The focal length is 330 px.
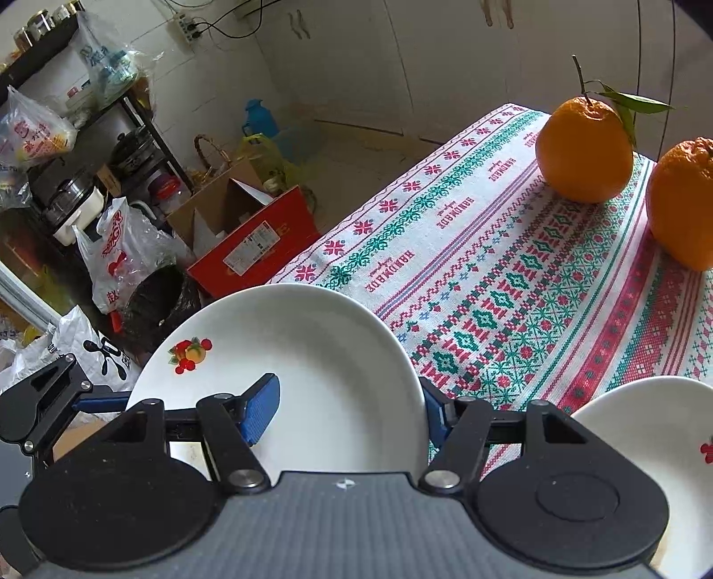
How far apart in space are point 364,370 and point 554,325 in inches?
4.34

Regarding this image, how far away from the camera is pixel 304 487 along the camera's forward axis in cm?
5.4

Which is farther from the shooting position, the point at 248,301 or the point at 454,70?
the point at 454,70

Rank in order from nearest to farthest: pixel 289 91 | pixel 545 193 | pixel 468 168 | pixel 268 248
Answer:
pixel 545 193 < pixel 468 168 < pixel 268 248 < pixel 289 91

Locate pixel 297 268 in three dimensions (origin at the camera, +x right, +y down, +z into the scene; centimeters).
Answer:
(-3.6, -2.8, 23.9)

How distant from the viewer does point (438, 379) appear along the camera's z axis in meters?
0.166

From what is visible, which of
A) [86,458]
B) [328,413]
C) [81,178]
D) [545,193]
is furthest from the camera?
[81,178]

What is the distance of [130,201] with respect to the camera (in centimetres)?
109.8

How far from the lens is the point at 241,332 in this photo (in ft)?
0.591

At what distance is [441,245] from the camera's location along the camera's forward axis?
21.3 cm

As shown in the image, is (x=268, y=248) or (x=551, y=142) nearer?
(x=551, y=142)

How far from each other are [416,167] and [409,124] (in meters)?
0.993

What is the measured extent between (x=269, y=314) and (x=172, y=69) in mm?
1568

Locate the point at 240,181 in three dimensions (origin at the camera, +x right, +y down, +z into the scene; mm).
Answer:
(-308, -367, 895)

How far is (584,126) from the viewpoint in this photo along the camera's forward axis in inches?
5.89

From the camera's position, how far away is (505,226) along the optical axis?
206 mm

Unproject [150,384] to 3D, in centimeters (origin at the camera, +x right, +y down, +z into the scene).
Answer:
(-11.3, 4.5, 16.5)

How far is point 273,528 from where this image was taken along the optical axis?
44 mm

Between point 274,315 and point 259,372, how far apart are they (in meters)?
0.032

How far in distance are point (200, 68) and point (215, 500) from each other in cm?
169.0

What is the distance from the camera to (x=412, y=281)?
0.204 meters

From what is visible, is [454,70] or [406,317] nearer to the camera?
[406,317]

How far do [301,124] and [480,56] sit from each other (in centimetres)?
98.6
